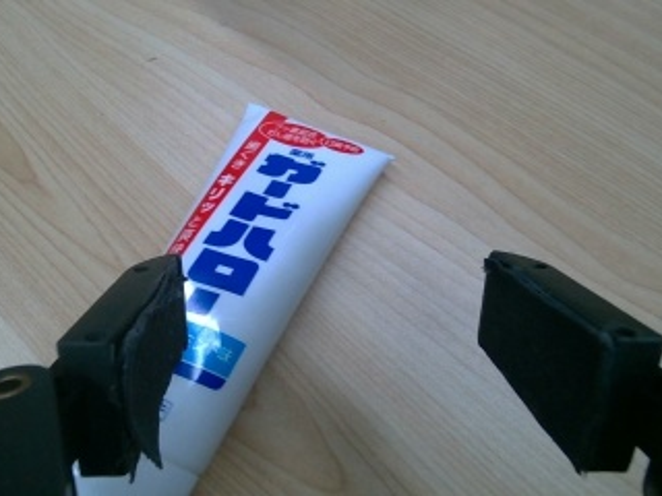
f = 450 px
Query: I want to know how far the spot at pixel (x=203, y=463) is from the spot at pixel (x=592, y=294). Use inches. Just the number.
Result: 4.0
Query: The spot at pixel (x=203, y=463) is it farther from camera than the spot at pixel (x=433, y=321)?
Result: no
Query: Which is the more faraway one, the spot at pixel (x=216, y=348) or the spot at pixel (x=592, y=294)?
Result: spot at pixel (x=216, y=348)
Query: What's the depth of the spot at pixel (x=557, y=118) in this frame? Use inches. Just the number.
Result: 8.2
Query: please estimate depth for the spot at pixel (x=272, y=201)
Use inches. Just the number.
Result: 5.7
